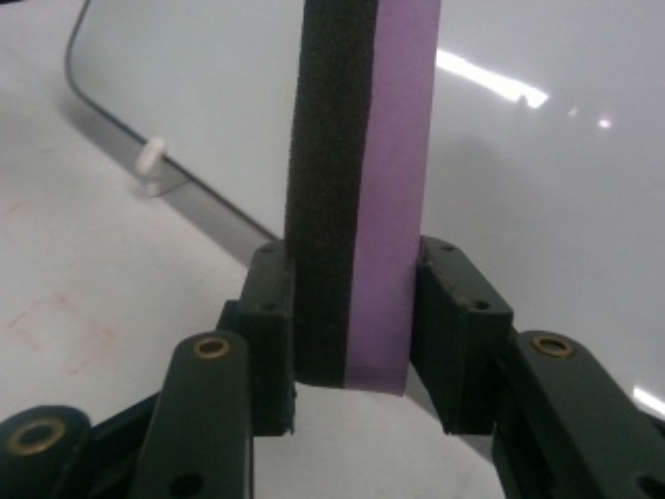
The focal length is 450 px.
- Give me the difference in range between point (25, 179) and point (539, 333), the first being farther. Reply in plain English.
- Roughly 0.19 meters farther from the camera.
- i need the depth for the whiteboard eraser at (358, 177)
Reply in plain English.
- Somewhere near 0.10 meters.
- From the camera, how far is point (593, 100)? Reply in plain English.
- I'd say 0.17 meters.
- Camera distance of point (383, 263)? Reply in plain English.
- It's about 0.10 meters away.
